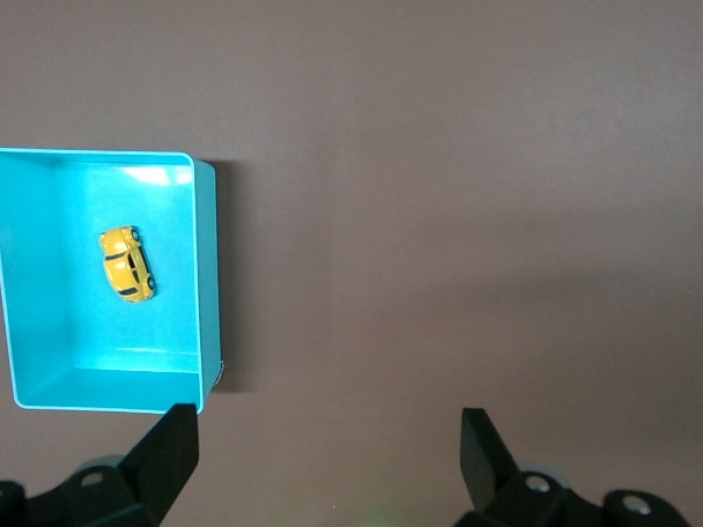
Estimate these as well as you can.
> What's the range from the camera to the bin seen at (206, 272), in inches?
22.5 inches
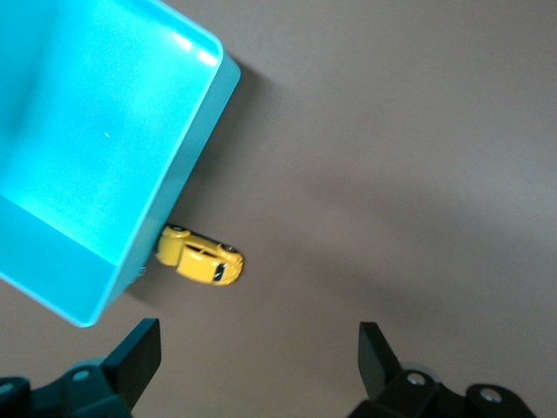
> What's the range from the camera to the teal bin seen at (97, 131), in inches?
16.0 inches
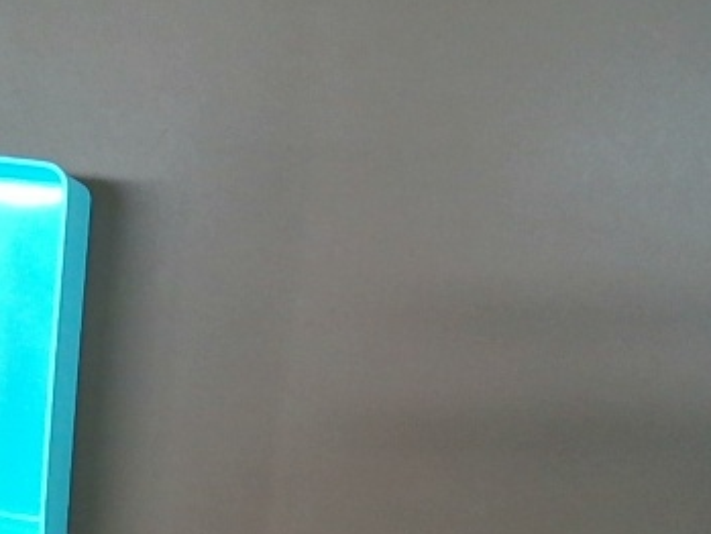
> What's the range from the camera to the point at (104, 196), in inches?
23.1 inches
